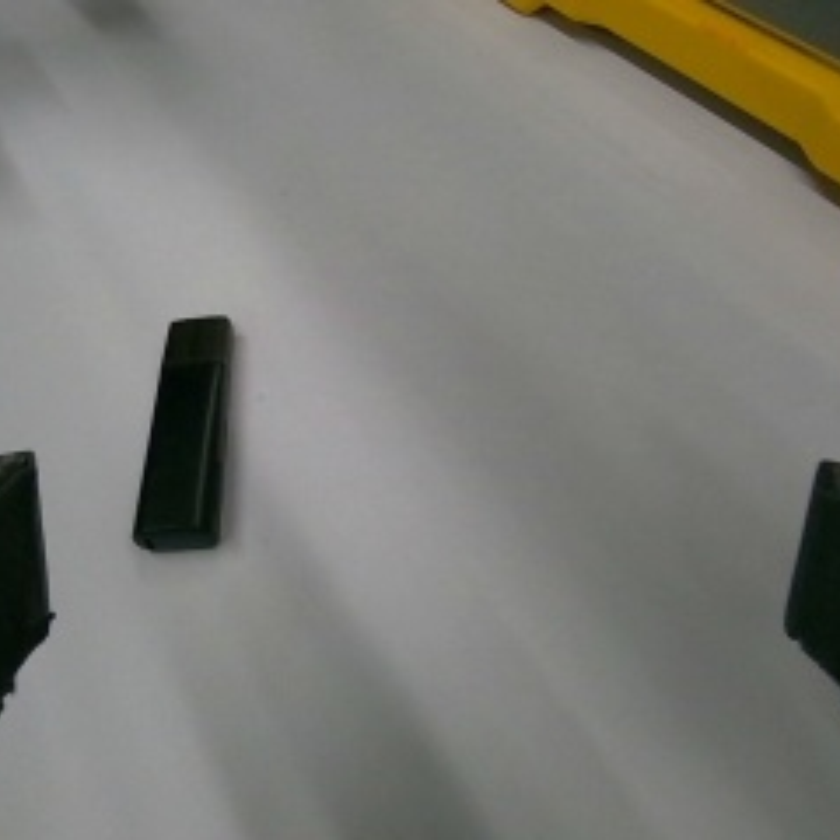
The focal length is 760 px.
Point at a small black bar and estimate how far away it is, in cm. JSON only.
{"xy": [176, 523], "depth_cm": 16.0}
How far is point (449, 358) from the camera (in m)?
0.185
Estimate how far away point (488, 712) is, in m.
0.140
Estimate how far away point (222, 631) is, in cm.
15.5
